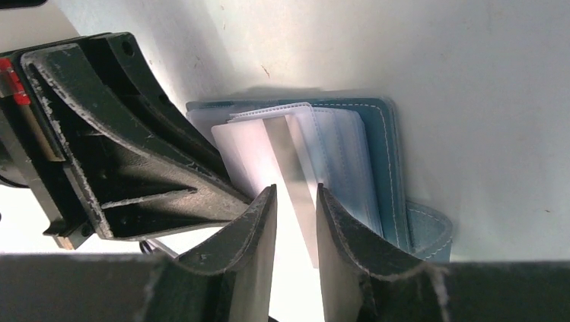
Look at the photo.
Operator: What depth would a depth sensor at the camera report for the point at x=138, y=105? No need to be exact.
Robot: 173 millimeters
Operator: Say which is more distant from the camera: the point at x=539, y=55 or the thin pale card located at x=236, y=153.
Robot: the thin pale card located at x=236, y=153
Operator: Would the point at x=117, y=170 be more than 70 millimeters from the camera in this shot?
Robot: yes
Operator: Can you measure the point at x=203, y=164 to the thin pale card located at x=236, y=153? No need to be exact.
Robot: 20 millimeters
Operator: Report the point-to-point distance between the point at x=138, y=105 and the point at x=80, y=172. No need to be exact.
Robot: 43 millimeters
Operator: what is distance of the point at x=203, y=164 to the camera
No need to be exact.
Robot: 177 millimeters
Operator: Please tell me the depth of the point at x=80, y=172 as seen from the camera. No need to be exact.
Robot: 160 millimeters
